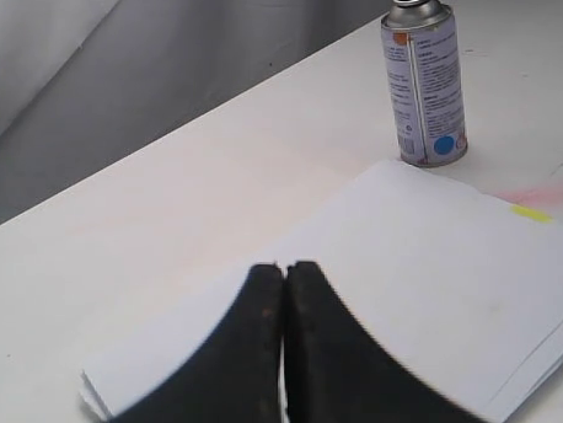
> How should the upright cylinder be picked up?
Grip it gently around its sides and keep it upright, without squeezing hard enough to dent it.
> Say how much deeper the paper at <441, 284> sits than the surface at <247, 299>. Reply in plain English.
That's about 314 mm.
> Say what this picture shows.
It shows a printed metal can and a flat white stack on a pale table, with dark gripper fingers in the foreground.
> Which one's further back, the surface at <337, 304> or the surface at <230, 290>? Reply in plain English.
the surface at <230, 290>
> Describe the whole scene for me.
A pale tabletop holds a flat white stack that looks like paper or board, with a metal can covered in printed text standing just behind it. There is a small yellow mark near the right edge and a faint pink smudge close to it. Two dark gripper fingers reach in from the bottom, and a grey surface fills the upper left.
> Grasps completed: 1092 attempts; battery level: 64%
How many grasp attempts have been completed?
1092 grasp attempts have been completed.
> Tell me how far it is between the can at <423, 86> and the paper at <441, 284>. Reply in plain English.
169 mm
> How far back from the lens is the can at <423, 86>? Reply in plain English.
It's roughly 490 mm from the lens.
